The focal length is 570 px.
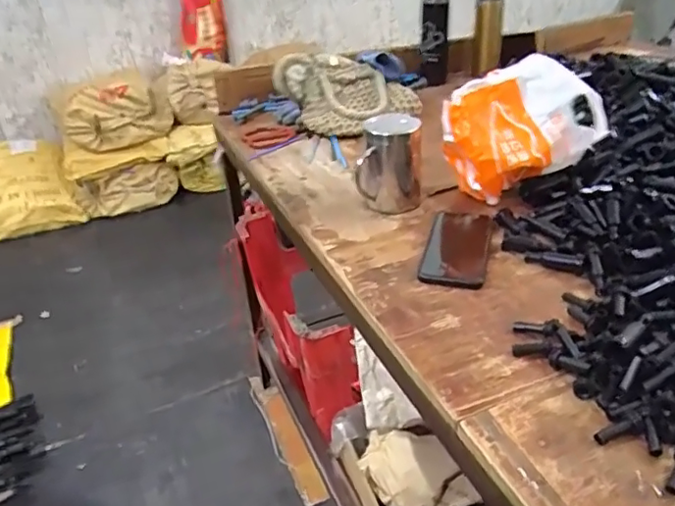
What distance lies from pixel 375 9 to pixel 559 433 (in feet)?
7.75

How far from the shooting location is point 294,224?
78.7 centimetres

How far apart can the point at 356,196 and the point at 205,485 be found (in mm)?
821

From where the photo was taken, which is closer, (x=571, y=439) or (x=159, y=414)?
(x=571, y=439)

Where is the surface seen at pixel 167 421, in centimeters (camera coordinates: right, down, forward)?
(-42.1, 41.6, 143.3)

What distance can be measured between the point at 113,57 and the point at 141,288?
1.24 metres

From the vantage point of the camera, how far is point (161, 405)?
1.46 meters

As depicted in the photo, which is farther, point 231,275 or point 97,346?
point 231,275

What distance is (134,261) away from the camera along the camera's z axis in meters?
2.13

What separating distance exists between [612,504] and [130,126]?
2116mm

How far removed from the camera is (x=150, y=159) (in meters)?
2.23

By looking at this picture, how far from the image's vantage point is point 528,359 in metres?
0.53

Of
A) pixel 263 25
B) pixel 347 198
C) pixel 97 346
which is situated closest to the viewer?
pixel 347 198

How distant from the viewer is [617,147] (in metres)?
0.79

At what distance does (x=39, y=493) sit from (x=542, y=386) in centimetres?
121.4

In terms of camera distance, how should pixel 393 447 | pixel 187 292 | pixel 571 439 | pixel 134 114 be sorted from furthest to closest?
pixel 134 114
pixel 187 292
pixel 393 447
pixel 571 439

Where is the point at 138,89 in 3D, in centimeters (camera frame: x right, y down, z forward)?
(-73.4, -60.5, 212.7)

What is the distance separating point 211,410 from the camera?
145.6 cm

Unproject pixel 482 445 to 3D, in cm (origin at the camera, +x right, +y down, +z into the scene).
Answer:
(11.7, 15.5, 46.0)

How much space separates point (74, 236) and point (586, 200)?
200.9cm

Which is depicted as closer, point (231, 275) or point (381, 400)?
point (381, 400)

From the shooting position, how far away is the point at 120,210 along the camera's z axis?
7.370ft

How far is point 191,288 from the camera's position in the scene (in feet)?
6.37
